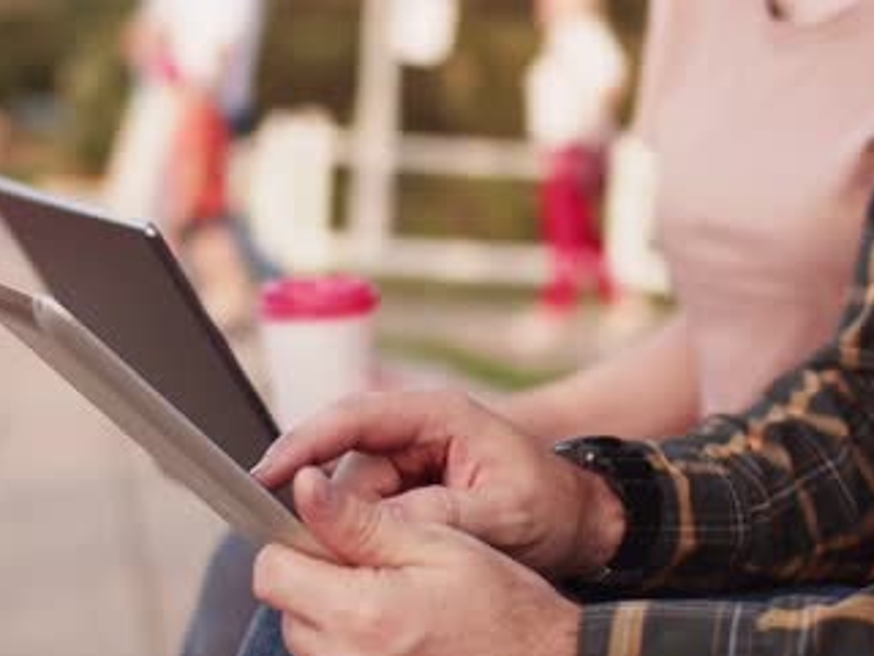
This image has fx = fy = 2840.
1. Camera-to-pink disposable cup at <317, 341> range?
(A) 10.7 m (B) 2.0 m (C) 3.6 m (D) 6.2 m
B
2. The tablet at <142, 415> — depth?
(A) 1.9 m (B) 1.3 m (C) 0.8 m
B
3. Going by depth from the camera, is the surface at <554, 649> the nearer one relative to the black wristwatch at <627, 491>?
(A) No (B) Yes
B
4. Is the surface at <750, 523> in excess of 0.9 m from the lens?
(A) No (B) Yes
B
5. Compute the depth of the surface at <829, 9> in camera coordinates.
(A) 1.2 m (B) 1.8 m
B
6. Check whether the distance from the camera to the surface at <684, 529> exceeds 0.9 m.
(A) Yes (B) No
A
